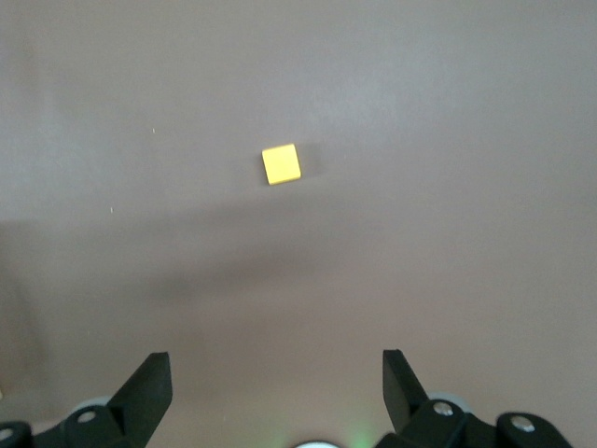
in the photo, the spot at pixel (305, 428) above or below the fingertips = below
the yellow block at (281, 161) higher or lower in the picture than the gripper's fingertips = higher
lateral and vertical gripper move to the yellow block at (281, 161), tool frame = left 2 cm, up 11 cm
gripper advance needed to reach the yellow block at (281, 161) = 40 cm
